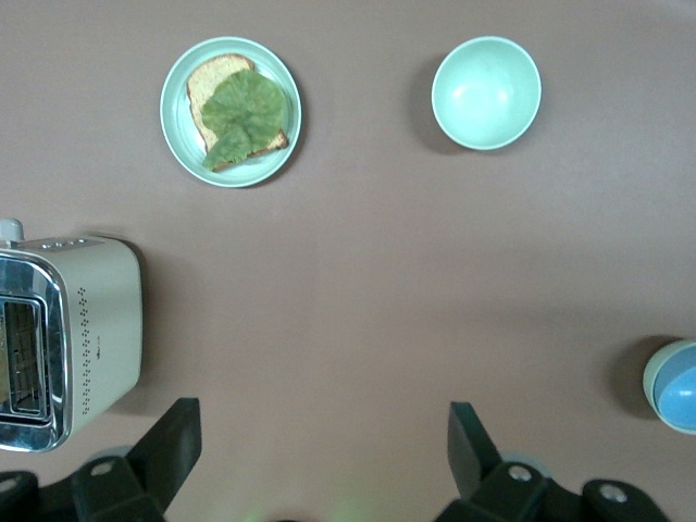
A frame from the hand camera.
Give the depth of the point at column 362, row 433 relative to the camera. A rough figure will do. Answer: Roughly 0.67 m.
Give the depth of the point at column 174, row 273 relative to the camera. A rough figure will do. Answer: Roughly 0.65 m.
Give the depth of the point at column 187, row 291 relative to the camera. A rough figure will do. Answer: Roughly 0.65 m.
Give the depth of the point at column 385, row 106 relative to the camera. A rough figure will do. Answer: Roughly 0.59 m.
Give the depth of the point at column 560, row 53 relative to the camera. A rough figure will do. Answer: Roughly 0.56 m.
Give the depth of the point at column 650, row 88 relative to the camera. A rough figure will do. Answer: Roughly 0.56 m.
